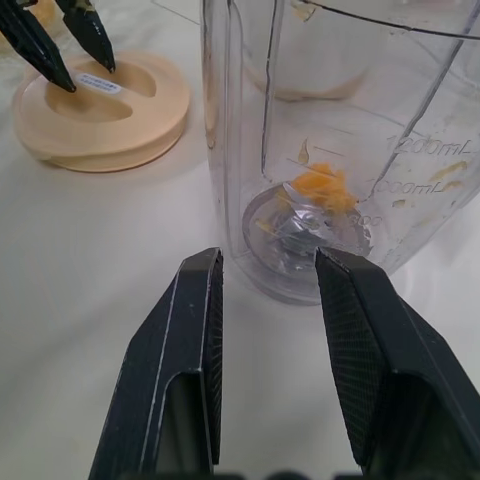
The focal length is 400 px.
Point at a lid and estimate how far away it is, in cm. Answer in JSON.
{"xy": [123, 117], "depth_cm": 28.9}
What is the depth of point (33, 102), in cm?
28.3
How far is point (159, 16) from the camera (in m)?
0.422
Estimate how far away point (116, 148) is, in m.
0.267
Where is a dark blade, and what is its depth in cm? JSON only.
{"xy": [19, 25], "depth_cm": 24.5}
